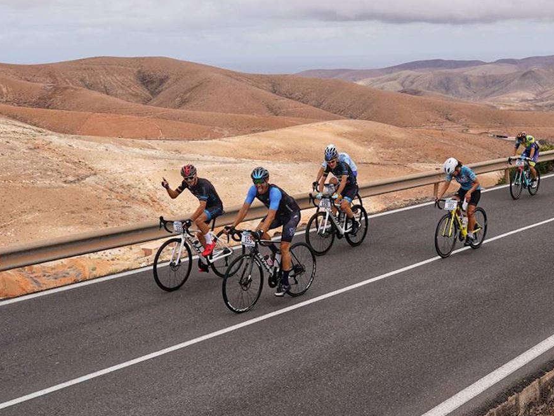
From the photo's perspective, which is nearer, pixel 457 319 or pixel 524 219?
pixel 457 319

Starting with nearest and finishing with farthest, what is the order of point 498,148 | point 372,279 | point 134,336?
point 134,336
point 372,279
point 498,148

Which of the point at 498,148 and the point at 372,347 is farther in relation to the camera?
the point at 498,148

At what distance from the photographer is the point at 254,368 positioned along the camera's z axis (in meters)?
7.03

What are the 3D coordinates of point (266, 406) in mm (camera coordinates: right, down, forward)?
(-101, 1980, 6152)

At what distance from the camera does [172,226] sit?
10918 mm

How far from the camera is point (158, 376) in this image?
6954mm

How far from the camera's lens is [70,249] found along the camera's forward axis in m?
10.8

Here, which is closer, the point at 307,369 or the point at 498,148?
the point at 307,369

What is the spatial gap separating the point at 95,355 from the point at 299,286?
10.6 ft

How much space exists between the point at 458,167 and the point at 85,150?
55.5 ft

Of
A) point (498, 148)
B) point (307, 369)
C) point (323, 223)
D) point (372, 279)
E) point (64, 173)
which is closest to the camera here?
point (307, 369)

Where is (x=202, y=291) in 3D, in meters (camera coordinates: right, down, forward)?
(-1.17, 1.33, 9.91)

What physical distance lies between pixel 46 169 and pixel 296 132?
23956 mm

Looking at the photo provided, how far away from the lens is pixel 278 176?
83.7 ft

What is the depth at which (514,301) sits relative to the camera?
871cm

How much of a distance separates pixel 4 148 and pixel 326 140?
21887 millimetres

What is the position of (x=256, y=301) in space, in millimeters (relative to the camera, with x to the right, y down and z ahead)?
(-299, 1394, 9184)

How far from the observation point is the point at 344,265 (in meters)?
11.0

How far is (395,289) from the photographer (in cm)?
949

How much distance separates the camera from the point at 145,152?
2720 centimetres

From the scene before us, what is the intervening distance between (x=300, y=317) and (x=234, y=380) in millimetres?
2017

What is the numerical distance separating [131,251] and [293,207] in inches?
264
